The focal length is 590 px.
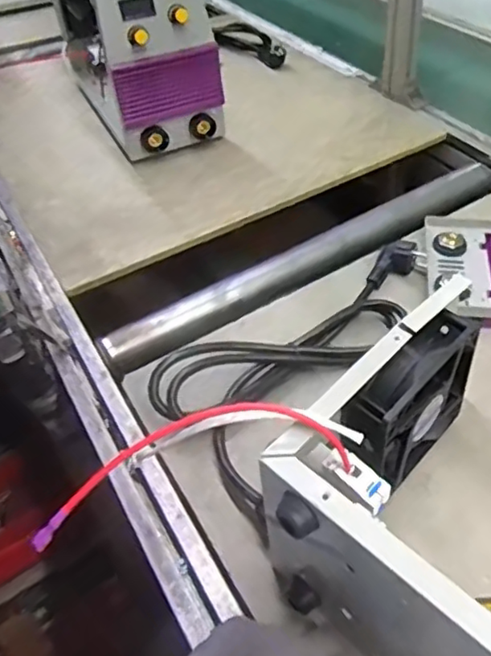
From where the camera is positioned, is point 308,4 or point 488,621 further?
point 308,4

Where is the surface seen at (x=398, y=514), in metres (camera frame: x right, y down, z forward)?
(0.123, 0.146, 0.480)

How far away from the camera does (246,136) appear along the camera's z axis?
90.5cm

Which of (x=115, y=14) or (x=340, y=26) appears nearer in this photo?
(x=115, y=14)

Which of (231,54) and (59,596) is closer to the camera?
(59,596)

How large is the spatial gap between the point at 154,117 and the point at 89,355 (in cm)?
36.9

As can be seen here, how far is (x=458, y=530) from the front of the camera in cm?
47.5

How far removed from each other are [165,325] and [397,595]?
366mm

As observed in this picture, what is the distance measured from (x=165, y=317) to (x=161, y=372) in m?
0.148

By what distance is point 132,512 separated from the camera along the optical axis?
509mm

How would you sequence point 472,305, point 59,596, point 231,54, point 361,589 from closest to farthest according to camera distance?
point 361,589, point 472,305, point 59,596, point 231,54

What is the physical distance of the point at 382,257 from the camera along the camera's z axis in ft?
2.144

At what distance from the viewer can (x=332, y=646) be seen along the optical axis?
1.242 ft

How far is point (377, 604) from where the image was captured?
1.446 feet

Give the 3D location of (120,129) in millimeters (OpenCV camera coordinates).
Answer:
(-173, -277, 816)

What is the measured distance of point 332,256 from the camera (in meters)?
0.743

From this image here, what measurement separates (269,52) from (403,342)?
0.851 m

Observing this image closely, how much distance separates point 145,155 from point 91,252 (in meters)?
0.198

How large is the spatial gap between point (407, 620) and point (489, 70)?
99.8 cm

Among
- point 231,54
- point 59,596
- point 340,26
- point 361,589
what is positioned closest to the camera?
point 361,589

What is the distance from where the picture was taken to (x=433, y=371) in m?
0.409

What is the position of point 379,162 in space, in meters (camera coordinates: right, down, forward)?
(0.200, -0.247, 0.845)

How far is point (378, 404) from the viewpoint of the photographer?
0.401 metres
